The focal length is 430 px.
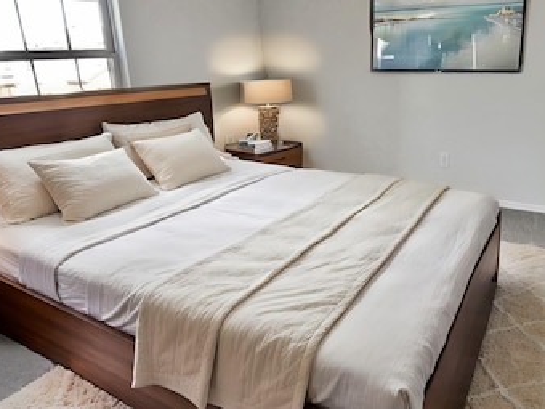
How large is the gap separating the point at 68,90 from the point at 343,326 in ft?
9.09

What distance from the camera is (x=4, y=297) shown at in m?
2.35

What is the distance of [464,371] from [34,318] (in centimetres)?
188

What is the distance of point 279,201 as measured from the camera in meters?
2.46

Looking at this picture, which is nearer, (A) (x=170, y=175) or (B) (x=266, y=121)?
(A) (x=170, y=175)

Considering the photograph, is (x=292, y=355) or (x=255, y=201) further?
(x=255, y=201)

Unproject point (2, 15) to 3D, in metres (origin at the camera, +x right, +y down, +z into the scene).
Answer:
(-1.64, -1.19, 2.83)

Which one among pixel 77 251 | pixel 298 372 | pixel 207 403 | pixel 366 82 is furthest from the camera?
pixel 366 82

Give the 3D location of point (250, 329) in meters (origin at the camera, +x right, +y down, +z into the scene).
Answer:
(-0.05, 0.37, 1.37)

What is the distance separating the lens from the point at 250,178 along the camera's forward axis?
292cm

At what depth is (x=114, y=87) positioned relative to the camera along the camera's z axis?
11.3 ft

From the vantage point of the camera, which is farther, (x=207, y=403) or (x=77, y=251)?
(x=77, y=251)

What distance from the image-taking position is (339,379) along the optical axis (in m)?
1.21

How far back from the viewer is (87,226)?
232 centimetres

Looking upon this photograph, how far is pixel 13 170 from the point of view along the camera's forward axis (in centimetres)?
253

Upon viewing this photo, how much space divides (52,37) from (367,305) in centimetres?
287

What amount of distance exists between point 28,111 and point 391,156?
289 centimetres

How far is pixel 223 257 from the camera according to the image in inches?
71.6

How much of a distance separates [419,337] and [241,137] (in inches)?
136

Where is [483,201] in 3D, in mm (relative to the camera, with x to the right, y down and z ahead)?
(1144, -18, 2170)

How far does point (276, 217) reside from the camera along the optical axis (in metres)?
2.22

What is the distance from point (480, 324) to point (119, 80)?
3034mm

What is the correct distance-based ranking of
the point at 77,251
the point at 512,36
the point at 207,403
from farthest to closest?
the point at 512,36, the point at 77,251, the point at 207,403
